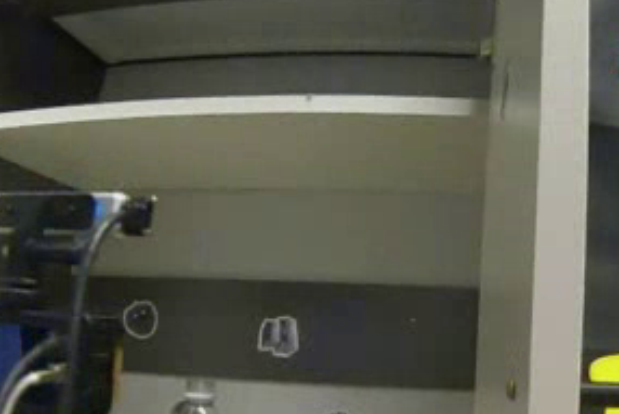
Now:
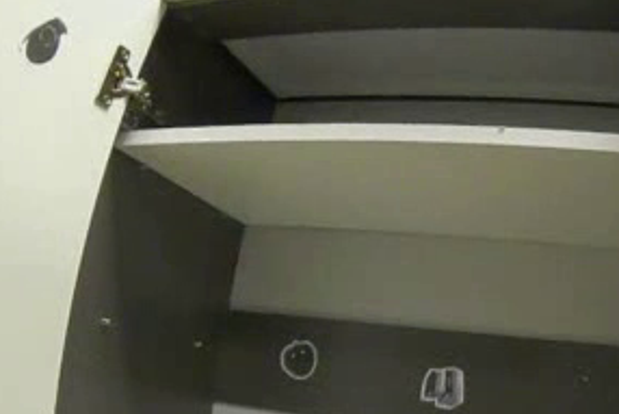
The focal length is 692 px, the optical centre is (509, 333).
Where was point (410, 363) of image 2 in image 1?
[245, 315]
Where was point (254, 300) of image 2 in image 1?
[93, 264]
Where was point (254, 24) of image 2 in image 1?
[80, 1]
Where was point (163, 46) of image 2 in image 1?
out of view
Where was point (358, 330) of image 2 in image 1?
[192, 288]
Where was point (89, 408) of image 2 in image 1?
out of view
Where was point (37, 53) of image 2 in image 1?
out of view
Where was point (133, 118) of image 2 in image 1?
out of view
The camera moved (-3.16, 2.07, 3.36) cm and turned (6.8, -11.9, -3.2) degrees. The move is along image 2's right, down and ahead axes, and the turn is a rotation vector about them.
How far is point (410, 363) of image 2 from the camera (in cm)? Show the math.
Same point in image 1: (245, 315)
Lens distortion: too large to triangulate
Estimated depth ≈ 74.3 cm
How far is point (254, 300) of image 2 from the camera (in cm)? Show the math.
Same point in image 1: (93, 264)
Lens distortion: too large to triangulate
Estimated depth ≈ 77.3 cm
